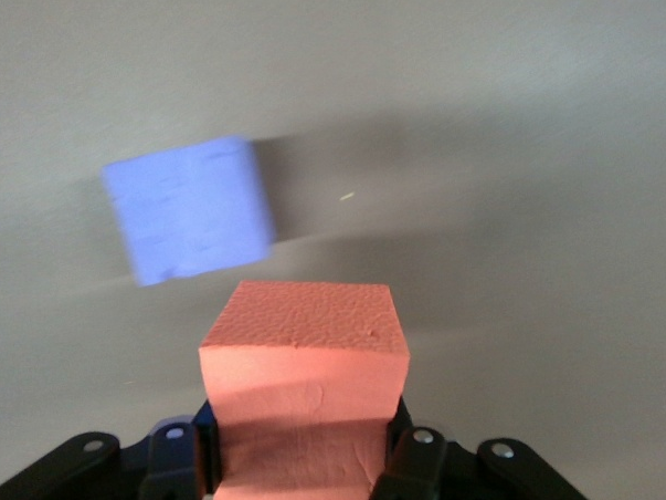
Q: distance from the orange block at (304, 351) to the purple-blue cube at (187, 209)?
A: 0.110 metres.
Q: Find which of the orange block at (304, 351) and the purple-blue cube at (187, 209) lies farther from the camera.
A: The purple-blue cube.
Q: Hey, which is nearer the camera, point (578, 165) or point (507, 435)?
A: Point (578, 165).
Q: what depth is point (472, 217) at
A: 0.270 metres.
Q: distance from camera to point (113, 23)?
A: 0.228 metres.
